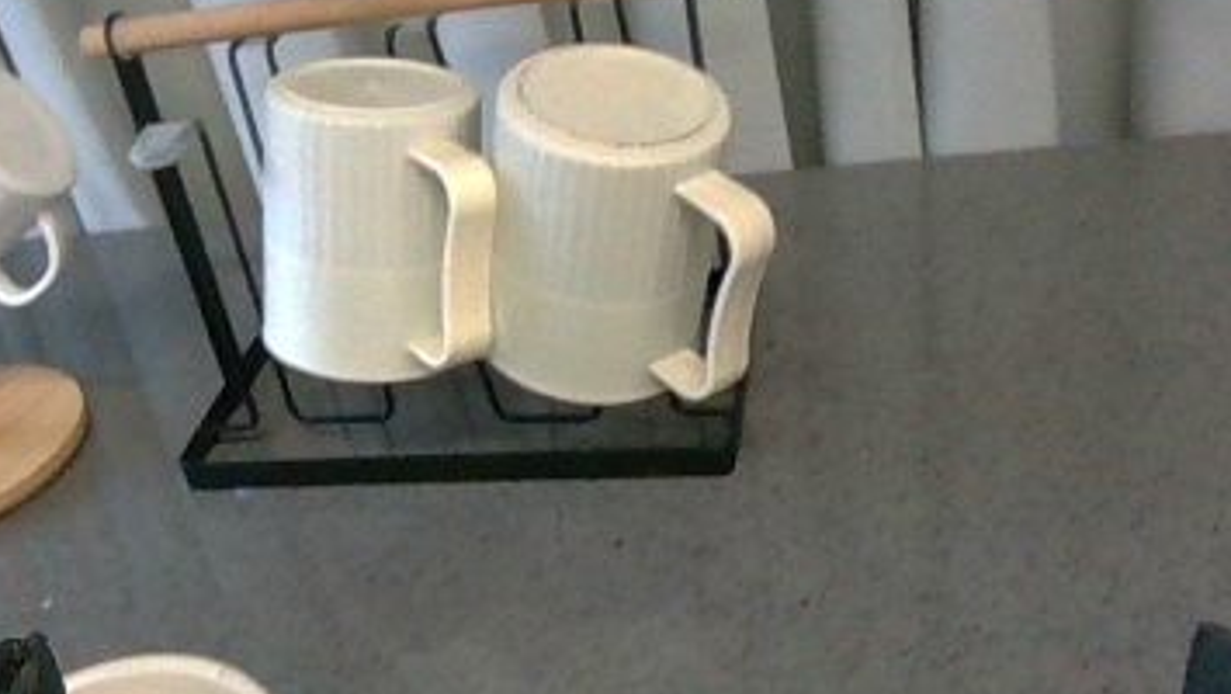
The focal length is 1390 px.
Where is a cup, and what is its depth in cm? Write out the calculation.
Location: (615, 216)
Endpoints: (631, 401), (636, 51)
Apparent span = √((636 - 631)² + (401 - 51)²) = 350 px
True span ≈ 11.6 cm
Depth = focal length · true span / apparent span = 1390 · 11.6 / 350 = 46.1 cm
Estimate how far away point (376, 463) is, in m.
0.537
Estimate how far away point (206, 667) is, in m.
0.341
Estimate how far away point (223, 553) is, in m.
0.526
